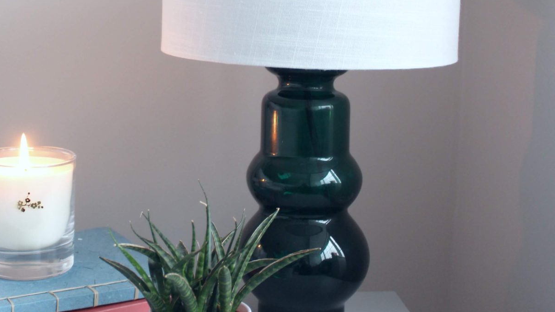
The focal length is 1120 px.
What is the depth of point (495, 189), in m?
1.138
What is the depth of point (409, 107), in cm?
122.9
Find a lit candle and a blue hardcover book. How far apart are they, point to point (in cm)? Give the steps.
Lit candle: at (26, 199), depth ~ 93.6 cm
Blue hardcover book: at (25, 295), depth ~ 90.8 cm
Difference in the image plane ~ 7.6 cm
Depth difference = 93.6 - 90.8 = 2.8 cm
Total distance = sqrt(difference in the image plane**2 + depth difference**2) = sqrt(7.6**2 + 2.8**2) = 8.1 cm
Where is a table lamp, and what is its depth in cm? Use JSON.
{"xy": [312, 9], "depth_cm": 85.2}
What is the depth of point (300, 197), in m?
0.958
